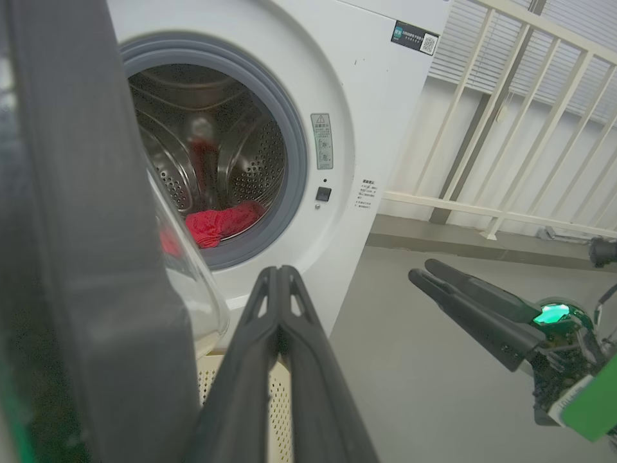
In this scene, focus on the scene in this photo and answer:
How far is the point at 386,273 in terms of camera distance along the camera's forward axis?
4.025 ft

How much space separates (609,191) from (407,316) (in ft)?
5.319

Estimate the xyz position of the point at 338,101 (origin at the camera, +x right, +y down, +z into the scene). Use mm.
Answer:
(41, -175, 425)

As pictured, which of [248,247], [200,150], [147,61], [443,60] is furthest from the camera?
[443,60]

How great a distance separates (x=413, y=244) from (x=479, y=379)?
0.720 m

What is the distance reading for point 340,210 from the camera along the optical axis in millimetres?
508

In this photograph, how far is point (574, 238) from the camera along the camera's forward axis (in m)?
1.934

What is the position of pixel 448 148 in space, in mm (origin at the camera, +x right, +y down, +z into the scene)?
(669, -393, 1543)

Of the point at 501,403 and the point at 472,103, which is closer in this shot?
the point at 501,403

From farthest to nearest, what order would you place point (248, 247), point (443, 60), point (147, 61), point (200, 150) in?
point (443, 60)
point (200, 150)
point (248, 247)
point (147, 61)

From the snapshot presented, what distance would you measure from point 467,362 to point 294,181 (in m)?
0.777

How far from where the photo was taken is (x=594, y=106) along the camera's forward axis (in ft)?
4.883

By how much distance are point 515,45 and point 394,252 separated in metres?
0.957

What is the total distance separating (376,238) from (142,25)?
1.229 m

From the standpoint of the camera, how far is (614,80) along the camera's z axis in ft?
4.786

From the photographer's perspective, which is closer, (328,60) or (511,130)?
(328,60)

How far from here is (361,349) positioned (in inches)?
33.55

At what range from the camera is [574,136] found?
5.118 feet

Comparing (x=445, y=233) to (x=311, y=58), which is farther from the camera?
(x=445, y=233)

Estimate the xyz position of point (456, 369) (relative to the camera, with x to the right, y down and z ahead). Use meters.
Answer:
(0.397, 0.371, 0.878)

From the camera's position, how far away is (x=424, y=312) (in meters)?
1.063

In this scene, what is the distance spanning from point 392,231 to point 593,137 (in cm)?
112.2

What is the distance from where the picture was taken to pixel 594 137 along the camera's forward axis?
5.254ft
